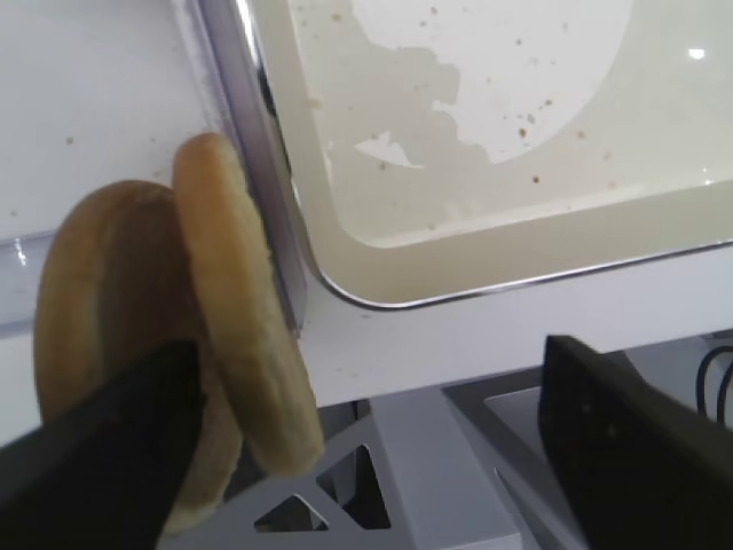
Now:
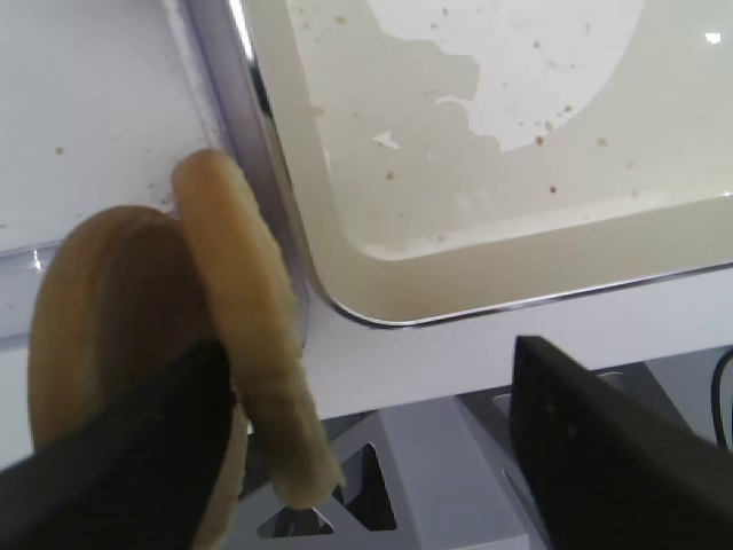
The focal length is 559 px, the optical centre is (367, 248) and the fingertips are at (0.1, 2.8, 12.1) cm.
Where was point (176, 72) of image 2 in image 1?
[182, 66]
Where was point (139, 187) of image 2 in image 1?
[145, 174]
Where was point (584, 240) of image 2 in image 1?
[565, 228]
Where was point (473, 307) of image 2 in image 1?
[461, 290]
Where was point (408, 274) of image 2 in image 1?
[401, 259]
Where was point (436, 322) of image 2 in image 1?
[428, 303]
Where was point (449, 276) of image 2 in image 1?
[439, 262]
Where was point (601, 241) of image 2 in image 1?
[581, 229]
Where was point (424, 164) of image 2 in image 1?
[413, 157]
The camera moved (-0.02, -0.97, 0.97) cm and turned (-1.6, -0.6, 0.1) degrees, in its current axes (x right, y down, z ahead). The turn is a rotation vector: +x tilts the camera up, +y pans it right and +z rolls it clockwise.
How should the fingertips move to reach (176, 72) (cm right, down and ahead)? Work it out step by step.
Same point in image 1: (182, 66)
Lens distortion: small
Corrected for the turn = (182, 66) rotated by (1.6, 0.6, -0.1) degrees = (186, 50)
Parallax in y = 50 - 72 = -22 px
Pixels from centre = 50 - 248 = -198 px
Depth = (focal length × move down - pixels from centre × move ahead) / parallax = (559 × (-0.97) - (-198) × 0.97) / (-22) = (-542.23 - (-192.06)) / (-22) = -350.17 / (-22) = 15.9 cm
Right of the camera = (x - centre x) × depth / focal length = (176 - 367) × 15.9 / 559 = -5.4 cm
Down from the camera = (y - centre y) × depth / focal length = (72 - 248) × 15.9 / 559 = -5.0 cm
Offset = (right, down, depth) - fingertips = (-5.4, -5.0, 15.9) - (0.1, 2.8, 12.1) = (-5.5, -7.8, 3.8) cm
Would closing now pinch that exact spot? no
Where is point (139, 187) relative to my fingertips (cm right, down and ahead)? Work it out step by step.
Same point in image 1: (145, 174)
Lens distortion: small
Corrected for the turn = (145, 174) rotated by (1.6, 0.6, -0.1) degrees = (151, 159)
Parallax in y = 159 - 187 = -28 px
Pixels from centre = 159 - 248 = -89 px
Depth = (focal length × move down - pixels from centre × move ahead) / parallax = (559 × (-0.97) - (-89) × 0.97) / (-28) = (-542.23 - (-86.33)) / (-28) = -455.9 / (-28) = 16.3 cm
Right of the camera = (x - centre x) × depth / focal length = (139 - 367) × 16.3 / 559 = -6.6 cm
Down from the camera = (y - centre y) × depth / focal length = (187 - 248) × 16.3 / 559 = -1.8 cm
Offset = (right, down, depth) - fingertips = (-6.6, -1.8, 16.3) - (0.1, 2.8, 12.1) = (-6.7, -4.6, 4.2) cm
Would closing now pinch that exact spot? no
